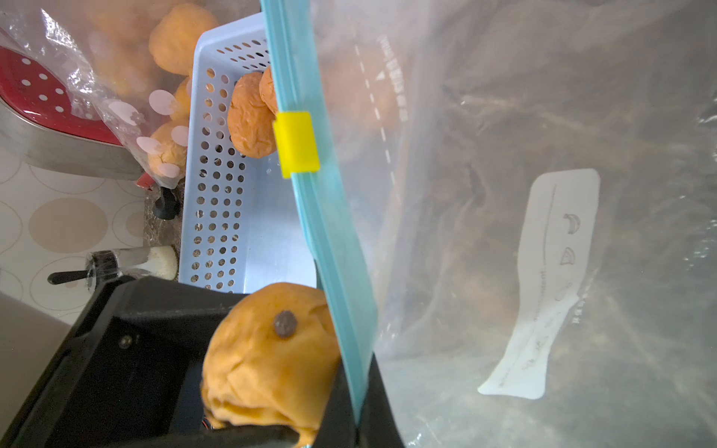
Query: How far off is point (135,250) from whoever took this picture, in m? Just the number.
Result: 0.43
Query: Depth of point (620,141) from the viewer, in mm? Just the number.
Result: 157
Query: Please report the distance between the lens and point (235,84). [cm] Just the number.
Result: 30
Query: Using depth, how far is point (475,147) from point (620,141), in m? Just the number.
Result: 0.08
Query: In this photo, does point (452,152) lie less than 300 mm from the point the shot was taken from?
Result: Yes.
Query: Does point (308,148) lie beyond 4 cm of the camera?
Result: Yes.
